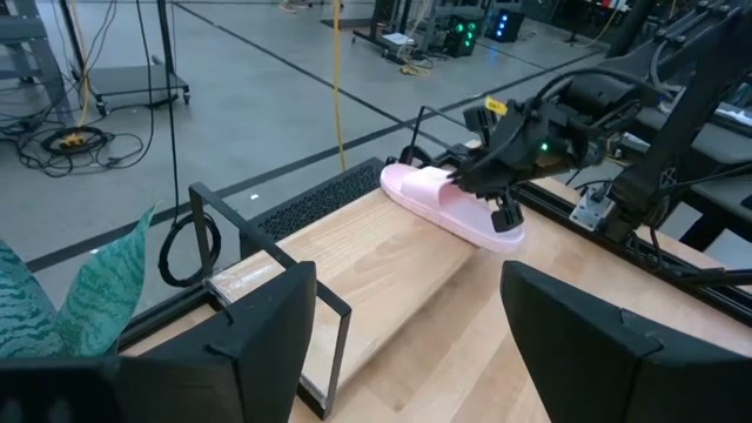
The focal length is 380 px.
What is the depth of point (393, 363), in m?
0.449
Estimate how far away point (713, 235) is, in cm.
87.9
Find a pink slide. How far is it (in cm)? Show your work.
Position in the image: (418, 188)
Edge pixels: (385, 167), (521, 240)
Apparent size = √((521 − 385)² + (240 − 167)²) = 154 px
True size ≈ 24.7 cm
Distance = focal length × true size / apparent size = 380 × 24.7 / 154 = 60.9 cm
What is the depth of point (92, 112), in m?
2.283
